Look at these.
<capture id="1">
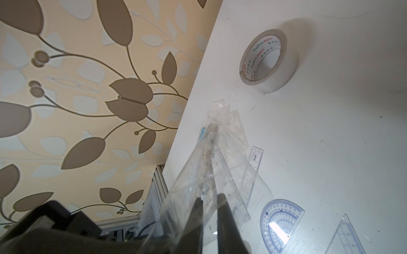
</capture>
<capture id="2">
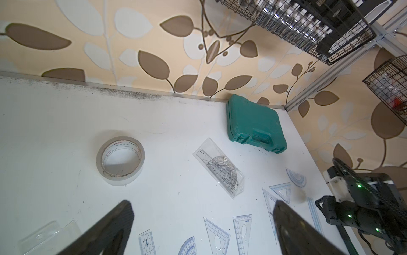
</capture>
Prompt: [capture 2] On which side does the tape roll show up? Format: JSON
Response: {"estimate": "left"}

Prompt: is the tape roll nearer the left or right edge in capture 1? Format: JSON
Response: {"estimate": "right"}

